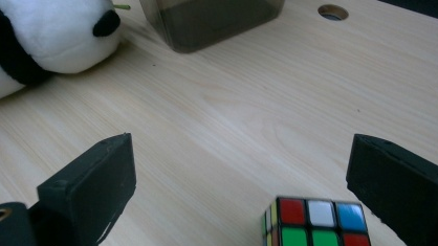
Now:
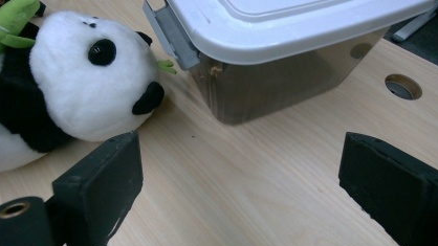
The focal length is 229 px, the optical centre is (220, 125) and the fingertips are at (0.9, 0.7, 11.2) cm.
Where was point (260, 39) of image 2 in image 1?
out of view
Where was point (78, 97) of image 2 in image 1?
[40, 16]
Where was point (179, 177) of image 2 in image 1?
[145, 94]
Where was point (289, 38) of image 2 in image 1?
out of view
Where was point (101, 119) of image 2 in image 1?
[65, 38]
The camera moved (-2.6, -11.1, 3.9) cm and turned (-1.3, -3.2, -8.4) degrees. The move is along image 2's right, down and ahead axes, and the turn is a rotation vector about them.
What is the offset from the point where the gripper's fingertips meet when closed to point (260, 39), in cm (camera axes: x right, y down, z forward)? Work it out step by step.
Same point in image 1: out of view, so can't triangulate
Depth ~ 15.7 cm
Right of the camera = (x - centre x) * depth / focal length = (260 - 220) * 15.7 / 229 = 2.7 cm
Down from the camera = (y - centre y) * depth / focal length = (39 - 125) * 15.7 / 229 = -5.9 cm
From the fingertips = (right, down, depth) - fingertips = (2.7, -5.9, 15.7) - (0.9, 0.7, 11.2) = (1.8, -6.6, 4.5) cm
Is that point where the fingertips would close? no
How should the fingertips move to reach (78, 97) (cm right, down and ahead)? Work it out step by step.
Same point in image 1: (40, 16)
Lens distortion: small
With the camera's turn undone = (40, 16) rotated by (1.3, 3.2, 8.4) degrees = (75, -10)
Shift in y = -10 - 97 = -107 px
Pixels from centre = -10 - 125 = -135 px
Depth = (focal length * move down - pixels from centre * move ahead) / shift = (229 * (-11.1) - (-135) * 3.9) / (-107) = (-2541.9 - (-526.5)) / (-107) = -2015.4 / (-107) = 18.8 cm
Right of the camera = (x - centre x) * depth / focal length = (78 - 220) * 18.8 / 229 = -11.7 cm
Down from the camera = (y - centre y) * depth / focal length = (97 - 125) * 18.8 / 229 = -2.3 cm
From the fingertips = (right, down, depth) - fingertips = (-11.7, -2.3, 18.8) - (0.9, 0.7, 11.2) = (-12.6, -3.0, 7.6) cm
Is that point where the fingertips would close? no
